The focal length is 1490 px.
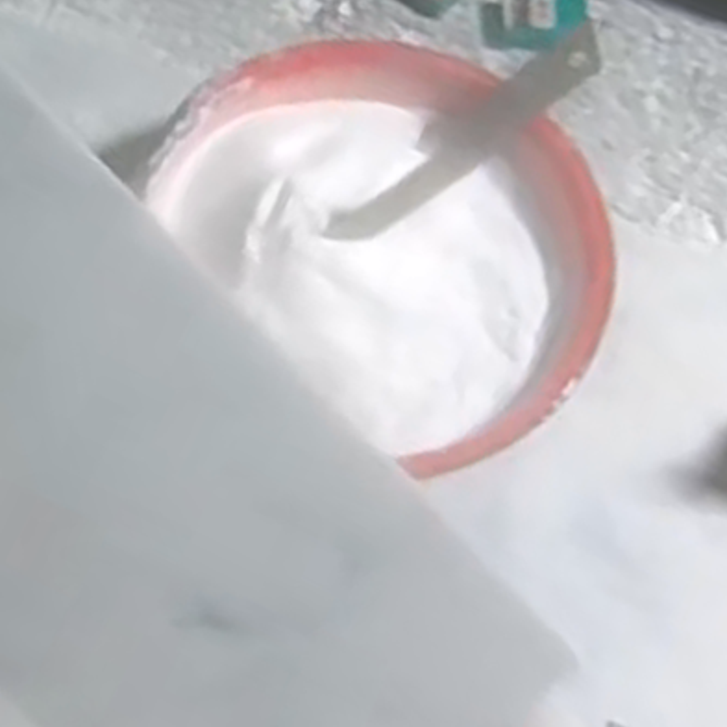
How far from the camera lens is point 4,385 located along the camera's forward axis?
34.5 cm

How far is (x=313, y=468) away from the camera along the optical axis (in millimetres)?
339

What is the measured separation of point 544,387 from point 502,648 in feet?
0.58

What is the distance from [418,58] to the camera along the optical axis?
0.54 meters

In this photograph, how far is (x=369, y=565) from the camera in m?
0.34

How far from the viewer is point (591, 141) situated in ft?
2.01

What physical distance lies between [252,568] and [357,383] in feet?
0.56

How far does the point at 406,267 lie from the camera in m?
0.52

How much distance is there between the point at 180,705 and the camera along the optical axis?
0.34m

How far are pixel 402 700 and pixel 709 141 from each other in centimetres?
34.7

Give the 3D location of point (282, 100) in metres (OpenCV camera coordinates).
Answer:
(-0.030, -0.096, 0.541)

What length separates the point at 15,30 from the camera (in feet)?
1.92

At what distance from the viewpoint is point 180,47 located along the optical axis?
0.61m

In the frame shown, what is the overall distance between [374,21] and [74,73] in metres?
0.13

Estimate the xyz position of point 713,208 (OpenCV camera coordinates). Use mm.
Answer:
(136, -61, 599)

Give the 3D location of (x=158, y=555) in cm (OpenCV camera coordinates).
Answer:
(-4.7, 4.4, 33.8)

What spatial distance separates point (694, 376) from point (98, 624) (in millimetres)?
283
